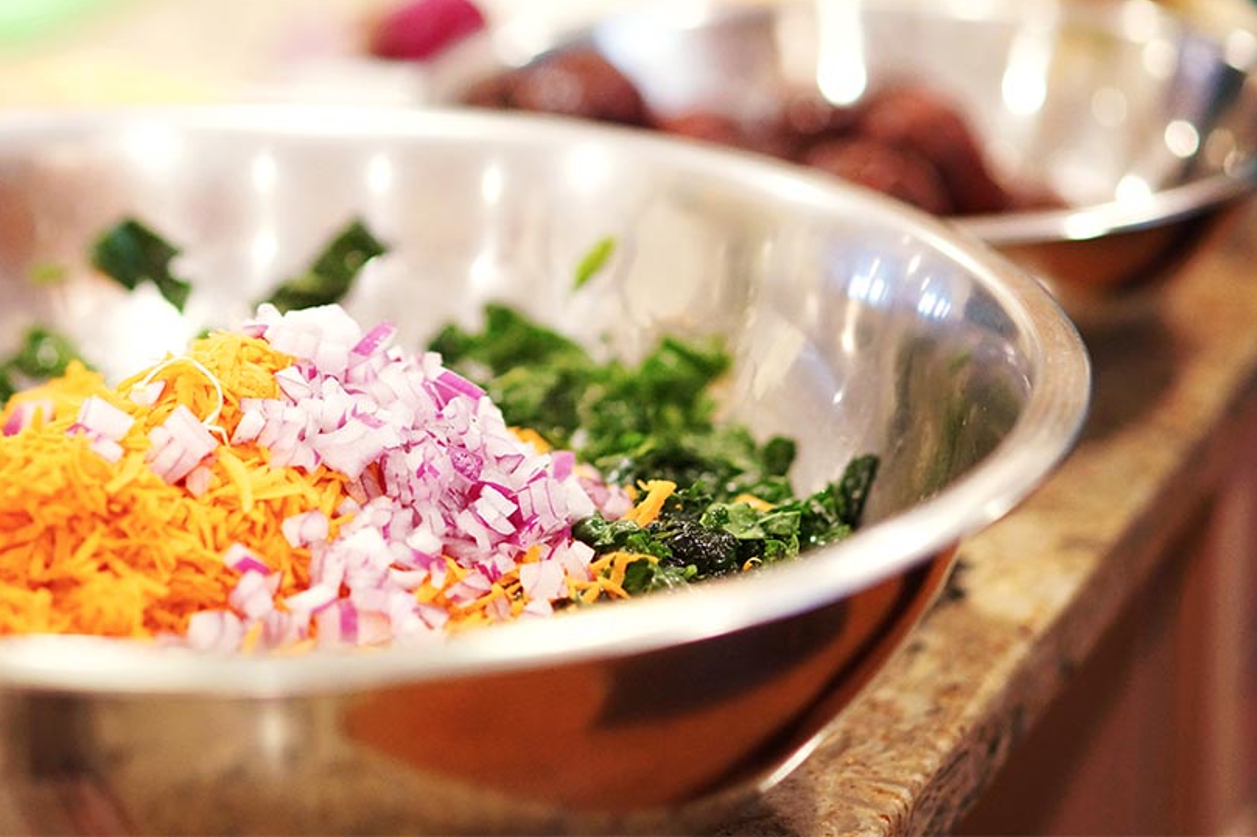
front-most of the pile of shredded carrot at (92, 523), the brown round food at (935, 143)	pile of shredded carrot
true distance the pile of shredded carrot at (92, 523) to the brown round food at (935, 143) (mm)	355
